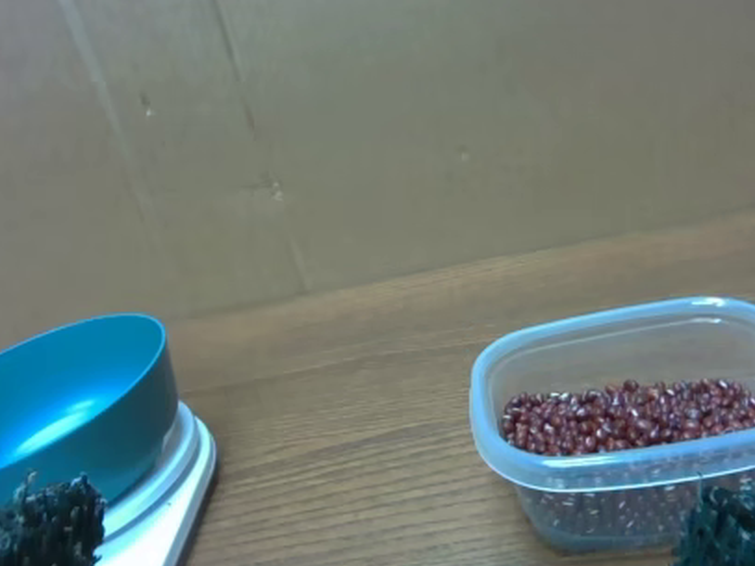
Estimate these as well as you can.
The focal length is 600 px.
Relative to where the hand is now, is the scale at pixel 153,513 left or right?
left

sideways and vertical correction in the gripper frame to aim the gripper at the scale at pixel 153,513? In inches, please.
left 5.7 and down 7.6

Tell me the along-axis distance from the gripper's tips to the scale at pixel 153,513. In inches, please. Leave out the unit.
7.7

